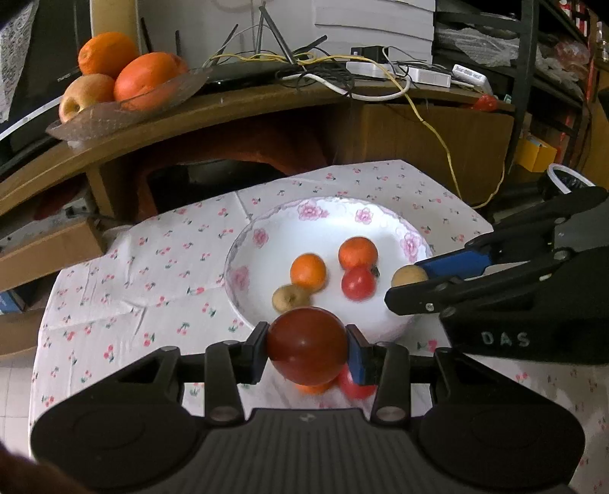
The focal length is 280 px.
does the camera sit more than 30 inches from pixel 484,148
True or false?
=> false
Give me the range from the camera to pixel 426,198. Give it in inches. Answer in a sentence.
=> It's roughly 14.2 inches from the lens.
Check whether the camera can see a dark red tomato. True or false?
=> true
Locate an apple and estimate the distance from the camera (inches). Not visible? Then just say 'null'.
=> 91,92, 8.3 inches
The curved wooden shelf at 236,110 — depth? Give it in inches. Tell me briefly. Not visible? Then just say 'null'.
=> Around 12.2 inches.
